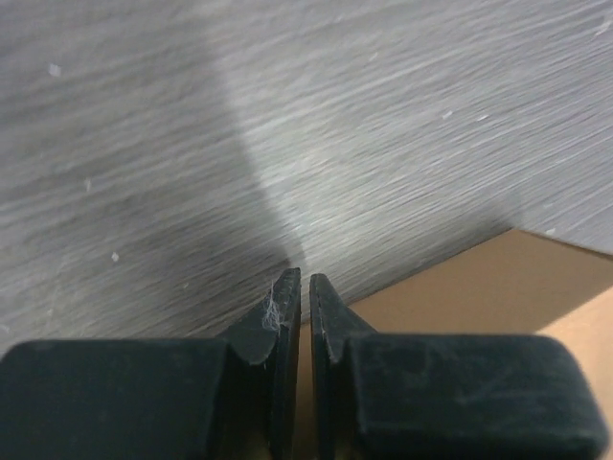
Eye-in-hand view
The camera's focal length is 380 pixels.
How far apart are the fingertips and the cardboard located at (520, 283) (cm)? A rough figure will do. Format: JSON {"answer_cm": 10}
